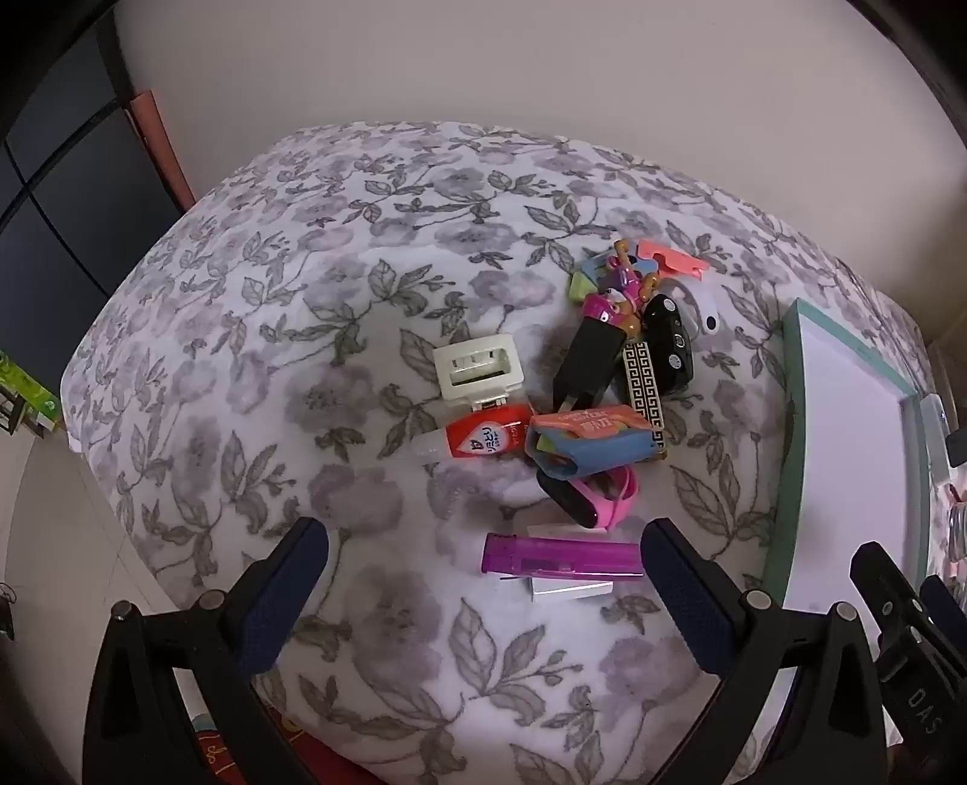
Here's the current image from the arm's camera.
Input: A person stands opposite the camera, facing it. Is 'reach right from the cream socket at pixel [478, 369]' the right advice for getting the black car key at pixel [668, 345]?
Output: no
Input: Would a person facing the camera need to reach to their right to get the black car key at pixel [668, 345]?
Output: no
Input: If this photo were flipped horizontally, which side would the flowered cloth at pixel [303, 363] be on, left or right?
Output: right
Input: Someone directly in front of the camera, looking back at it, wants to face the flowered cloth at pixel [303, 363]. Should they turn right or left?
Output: right
